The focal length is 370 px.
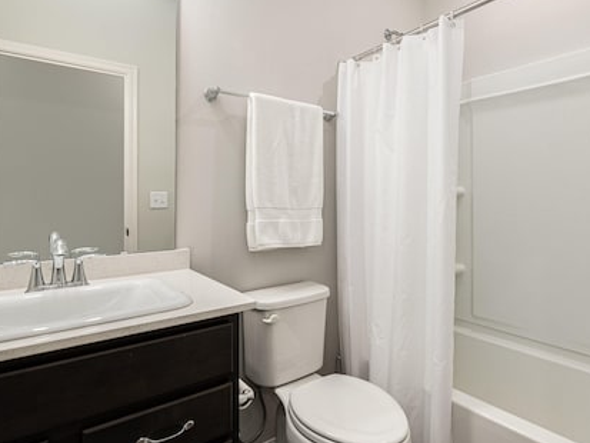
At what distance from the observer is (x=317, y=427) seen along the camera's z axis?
122 centimetres

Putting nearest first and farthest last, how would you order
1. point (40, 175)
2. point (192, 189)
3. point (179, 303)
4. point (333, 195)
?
point (179, 303), point (40, 175), point (192, 189), point (333, 195)

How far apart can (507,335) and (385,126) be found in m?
1.26

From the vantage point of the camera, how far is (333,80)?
1.86 meters

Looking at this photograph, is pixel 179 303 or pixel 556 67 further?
pixel 556 67

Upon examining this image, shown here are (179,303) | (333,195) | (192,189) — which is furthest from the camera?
(333,195)

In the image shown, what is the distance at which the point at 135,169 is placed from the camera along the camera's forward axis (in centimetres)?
142

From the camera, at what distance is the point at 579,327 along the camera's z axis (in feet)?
5.12

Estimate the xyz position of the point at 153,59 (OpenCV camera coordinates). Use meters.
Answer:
(-0.52, -0.62, 1.41)

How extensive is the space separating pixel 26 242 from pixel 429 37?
158 cm

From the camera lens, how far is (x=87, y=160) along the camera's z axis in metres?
1.35

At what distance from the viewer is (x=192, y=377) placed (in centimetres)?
99

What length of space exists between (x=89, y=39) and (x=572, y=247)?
84.4 inches

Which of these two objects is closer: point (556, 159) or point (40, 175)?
point (40, 175)

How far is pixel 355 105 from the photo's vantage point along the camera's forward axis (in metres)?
1.72

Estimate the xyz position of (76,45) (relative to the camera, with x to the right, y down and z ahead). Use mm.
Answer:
(-733, -606, 1299)

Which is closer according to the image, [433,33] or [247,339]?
[433,33]

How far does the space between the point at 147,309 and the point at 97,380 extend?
0.57ft

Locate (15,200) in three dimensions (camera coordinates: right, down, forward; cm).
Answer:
(-87, -7, 126)

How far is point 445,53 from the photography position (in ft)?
4.19

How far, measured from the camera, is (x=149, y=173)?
1433 millimetres

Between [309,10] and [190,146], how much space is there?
919mm

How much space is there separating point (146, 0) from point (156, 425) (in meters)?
1.40
